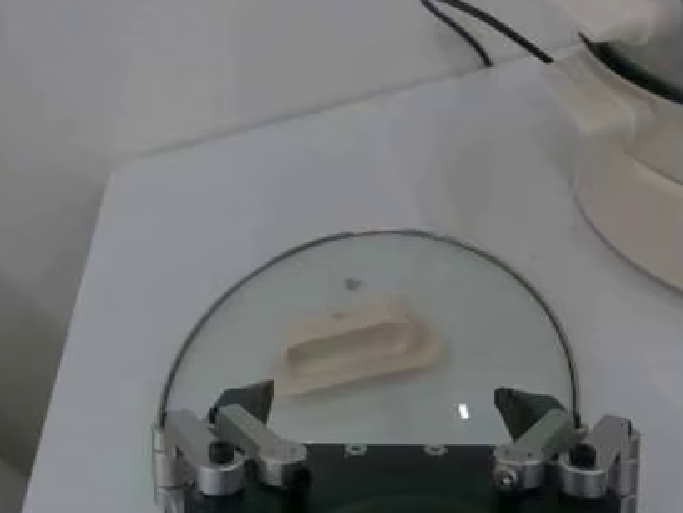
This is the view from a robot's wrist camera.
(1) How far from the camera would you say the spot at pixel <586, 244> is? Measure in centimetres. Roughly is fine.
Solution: 42
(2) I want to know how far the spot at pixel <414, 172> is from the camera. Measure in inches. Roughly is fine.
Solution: 20
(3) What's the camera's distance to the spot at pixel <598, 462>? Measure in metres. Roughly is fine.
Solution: 0.15
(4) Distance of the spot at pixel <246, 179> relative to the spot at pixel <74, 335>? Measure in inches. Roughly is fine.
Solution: 8
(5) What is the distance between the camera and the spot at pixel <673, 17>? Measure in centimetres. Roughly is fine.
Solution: 26
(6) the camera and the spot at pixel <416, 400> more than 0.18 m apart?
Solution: Yes
